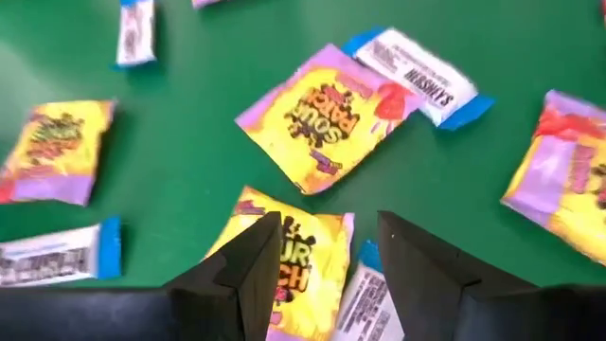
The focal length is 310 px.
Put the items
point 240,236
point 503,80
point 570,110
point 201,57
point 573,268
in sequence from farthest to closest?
1. point 201,57
2. point 503,80
3. point 570,110
4. point 573,268
5. point 240,236

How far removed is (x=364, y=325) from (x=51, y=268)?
16.9 cm

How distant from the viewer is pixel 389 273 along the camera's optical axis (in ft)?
0.306

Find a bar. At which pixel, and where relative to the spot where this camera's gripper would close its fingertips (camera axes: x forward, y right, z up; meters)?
(365,308), offset (0.023, 0.016, -0.040)

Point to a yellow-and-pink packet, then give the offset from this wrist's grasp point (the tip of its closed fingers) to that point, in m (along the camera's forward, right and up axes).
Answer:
(294, 270), offset (0.033, -0.015, -0.026)

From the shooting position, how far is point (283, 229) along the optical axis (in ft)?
0.492

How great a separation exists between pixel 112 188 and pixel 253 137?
9.6 centimetres

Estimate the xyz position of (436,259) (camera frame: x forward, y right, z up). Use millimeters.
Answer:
(70, 30, -20)

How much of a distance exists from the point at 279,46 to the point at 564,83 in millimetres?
175

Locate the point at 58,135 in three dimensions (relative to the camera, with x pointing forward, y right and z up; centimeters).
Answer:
(20.5, -16.7, 2.5)

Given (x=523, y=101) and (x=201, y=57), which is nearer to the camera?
(x=523, y=101)

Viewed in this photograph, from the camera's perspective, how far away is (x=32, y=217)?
0.194m

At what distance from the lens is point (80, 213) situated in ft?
0.619

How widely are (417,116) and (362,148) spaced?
1.59 inches

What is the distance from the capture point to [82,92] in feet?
0.771

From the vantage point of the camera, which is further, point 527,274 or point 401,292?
point 527,274

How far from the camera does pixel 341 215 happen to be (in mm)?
151

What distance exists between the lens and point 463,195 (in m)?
0.154

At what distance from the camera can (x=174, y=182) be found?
7.34 inches
